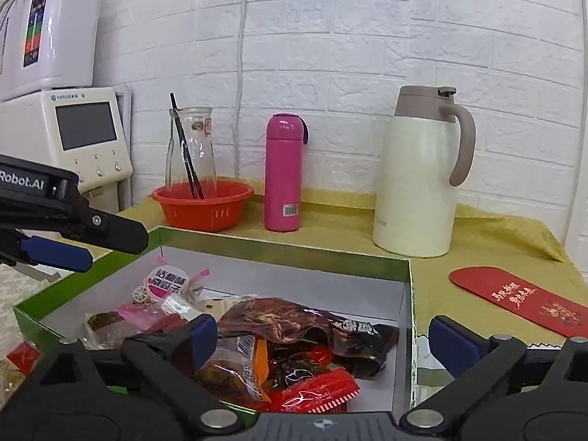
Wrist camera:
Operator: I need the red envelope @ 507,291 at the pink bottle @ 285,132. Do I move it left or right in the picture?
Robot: Left.
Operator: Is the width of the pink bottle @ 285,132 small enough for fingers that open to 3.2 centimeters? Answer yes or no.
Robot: No.
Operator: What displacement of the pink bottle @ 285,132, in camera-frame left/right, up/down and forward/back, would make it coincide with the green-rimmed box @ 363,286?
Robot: Right: 10.0 centimeters / down: 21.2 centimeters / back: 22.0 centimeters.
